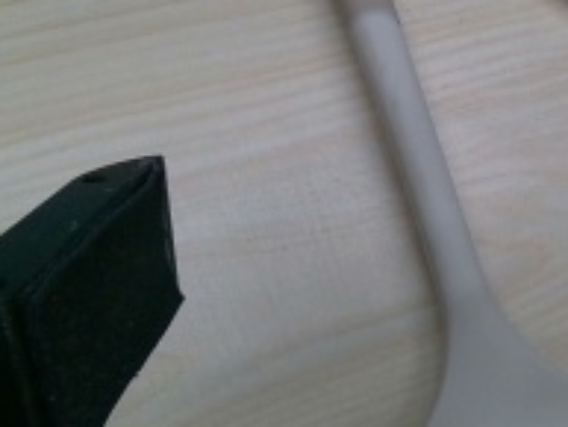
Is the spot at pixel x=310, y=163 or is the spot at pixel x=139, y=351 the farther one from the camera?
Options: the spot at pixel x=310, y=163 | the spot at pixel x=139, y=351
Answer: the spot at pixel x=310, y=163
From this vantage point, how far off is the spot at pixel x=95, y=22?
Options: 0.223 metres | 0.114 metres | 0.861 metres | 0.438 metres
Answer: 0.223 metres
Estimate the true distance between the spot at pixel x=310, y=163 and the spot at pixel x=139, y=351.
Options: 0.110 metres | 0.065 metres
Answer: 0.110 metres
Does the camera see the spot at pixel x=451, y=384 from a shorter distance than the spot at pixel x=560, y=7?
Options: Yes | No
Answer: Yes
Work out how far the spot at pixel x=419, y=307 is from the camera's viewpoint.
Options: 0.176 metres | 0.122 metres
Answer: 0.176 metres
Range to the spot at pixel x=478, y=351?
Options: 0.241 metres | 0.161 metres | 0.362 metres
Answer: 0.161 metres
